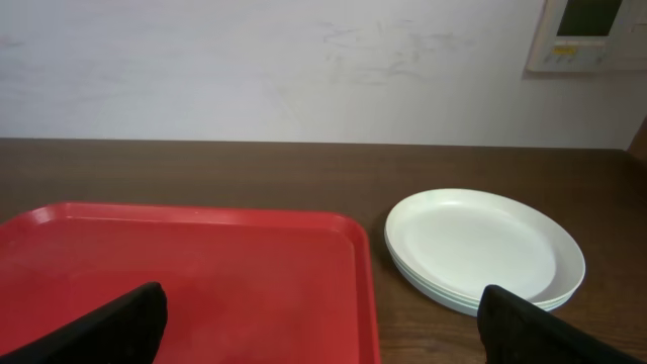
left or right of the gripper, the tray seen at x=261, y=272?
left
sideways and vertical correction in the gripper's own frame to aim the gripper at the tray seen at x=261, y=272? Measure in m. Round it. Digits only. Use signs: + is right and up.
-0.06, -0.15
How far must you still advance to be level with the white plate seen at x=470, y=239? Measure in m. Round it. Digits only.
0.24
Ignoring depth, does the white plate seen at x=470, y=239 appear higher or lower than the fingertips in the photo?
higher
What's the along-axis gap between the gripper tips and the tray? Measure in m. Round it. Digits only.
0.19
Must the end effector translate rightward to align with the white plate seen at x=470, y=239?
yes
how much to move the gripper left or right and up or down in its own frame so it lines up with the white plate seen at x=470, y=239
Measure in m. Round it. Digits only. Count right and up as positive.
0.17, -0.15
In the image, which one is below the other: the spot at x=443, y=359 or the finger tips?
the spot at x=443, y=359
